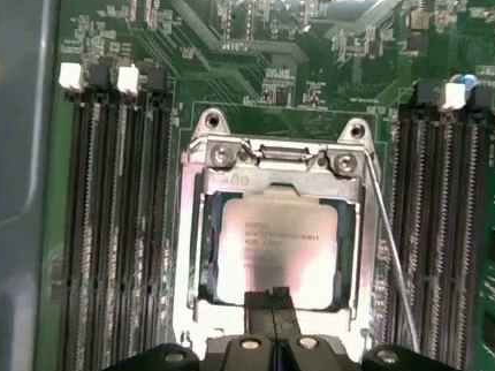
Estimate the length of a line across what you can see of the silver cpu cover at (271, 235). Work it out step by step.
True span ≈ 7.5 cm
Edge pixels: (178, 231), (376, 241)
Apparent span = √((376 - 178)² + (241 - 231)²) = 198 px
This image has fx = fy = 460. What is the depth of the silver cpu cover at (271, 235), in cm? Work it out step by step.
Depth = focal length · true span / apparent span = 460 · 7.5 / 198 = 17.4 cm
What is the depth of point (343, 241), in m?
0.17
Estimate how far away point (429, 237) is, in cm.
17.2
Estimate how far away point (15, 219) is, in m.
0.16
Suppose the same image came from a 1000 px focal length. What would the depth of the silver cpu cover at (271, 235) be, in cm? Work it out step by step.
Depth = focal length · true span / apparent span = 1000 · 7.5 / 198 = 37.9 cm
